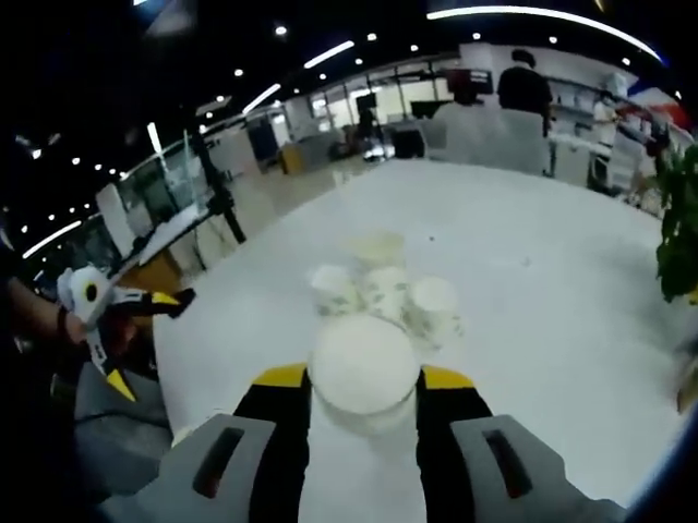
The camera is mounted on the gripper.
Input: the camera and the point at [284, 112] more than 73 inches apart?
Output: yes
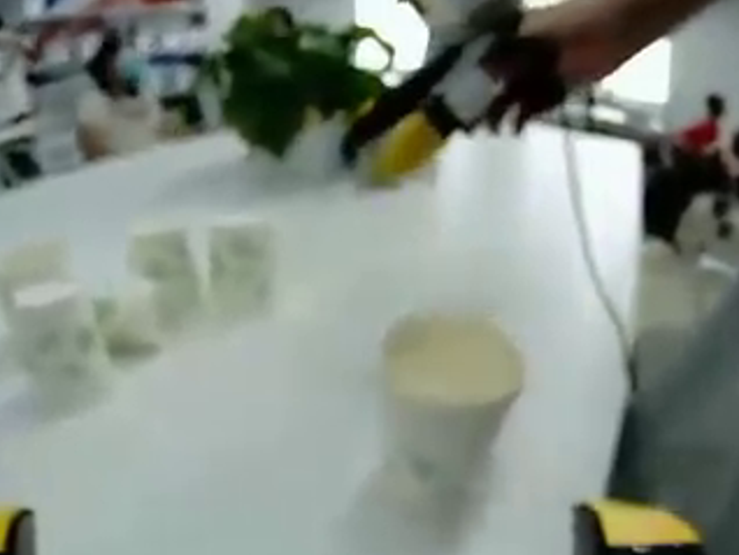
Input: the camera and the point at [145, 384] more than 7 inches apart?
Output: yes
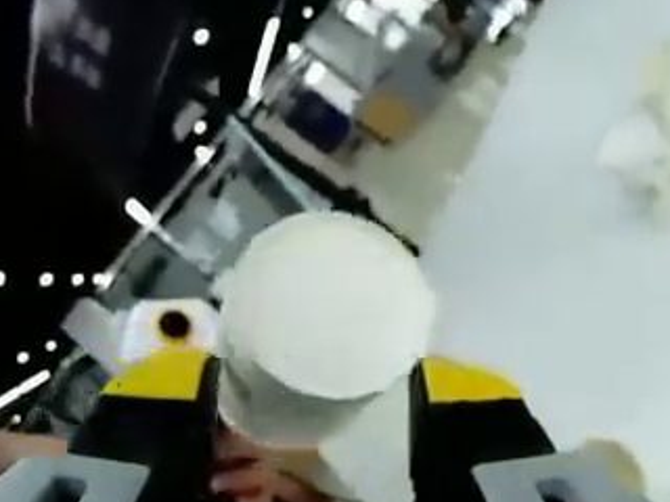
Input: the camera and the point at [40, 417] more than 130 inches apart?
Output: yes
